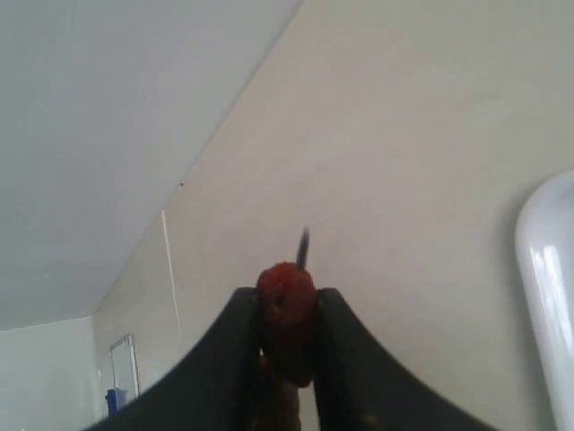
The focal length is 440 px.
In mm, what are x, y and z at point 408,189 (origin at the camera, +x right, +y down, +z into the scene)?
(74, -5, 266)

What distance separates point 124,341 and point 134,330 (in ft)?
0.429

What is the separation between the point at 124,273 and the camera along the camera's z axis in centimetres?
105.7

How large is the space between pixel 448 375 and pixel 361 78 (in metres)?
0.190

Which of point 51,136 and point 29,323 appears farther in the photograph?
point 29,323

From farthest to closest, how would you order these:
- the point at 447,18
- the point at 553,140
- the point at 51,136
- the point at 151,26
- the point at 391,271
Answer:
1. the point at 51,136
2. the point at 151,26
3. the point at 391,271
4. the point at 447,18
5. the point at 553,140

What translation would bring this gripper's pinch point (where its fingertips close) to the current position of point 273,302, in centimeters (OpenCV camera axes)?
(-0.3, -0.6, -1.2)

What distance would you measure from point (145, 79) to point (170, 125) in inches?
3.62

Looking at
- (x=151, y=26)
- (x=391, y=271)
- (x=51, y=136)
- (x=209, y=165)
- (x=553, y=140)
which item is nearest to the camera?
(x=553, y=140)

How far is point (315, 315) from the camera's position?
0.106 meters

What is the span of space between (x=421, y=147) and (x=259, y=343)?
18.1 centimetres

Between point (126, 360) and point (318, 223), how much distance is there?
0.901 meters

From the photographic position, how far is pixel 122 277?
3.542 ft

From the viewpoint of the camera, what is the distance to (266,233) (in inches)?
16.96

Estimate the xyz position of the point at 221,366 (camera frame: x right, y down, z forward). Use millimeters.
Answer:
(-11, 30, 79)

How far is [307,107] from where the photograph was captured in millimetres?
357

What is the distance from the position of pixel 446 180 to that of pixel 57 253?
83.3 cm

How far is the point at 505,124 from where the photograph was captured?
21.0 centimetres

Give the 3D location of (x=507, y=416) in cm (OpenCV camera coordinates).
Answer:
(10.8, 10.6, 21.7)

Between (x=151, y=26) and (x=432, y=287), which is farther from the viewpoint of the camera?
(x=151, y=26)

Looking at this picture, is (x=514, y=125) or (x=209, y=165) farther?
(x=209, y=165)

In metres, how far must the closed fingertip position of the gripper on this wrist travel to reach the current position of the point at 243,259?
0.367

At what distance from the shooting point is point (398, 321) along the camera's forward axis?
27.9 centimetres

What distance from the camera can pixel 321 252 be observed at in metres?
0.350

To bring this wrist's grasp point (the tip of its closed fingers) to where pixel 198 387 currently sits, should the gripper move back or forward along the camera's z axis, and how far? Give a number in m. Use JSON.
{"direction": "back", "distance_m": 0.048}

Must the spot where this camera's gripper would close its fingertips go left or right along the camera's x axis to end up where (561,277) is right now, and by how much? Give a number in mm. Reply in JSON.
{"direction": "right", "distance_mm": 116}

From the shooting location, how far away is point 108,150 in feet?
1.741
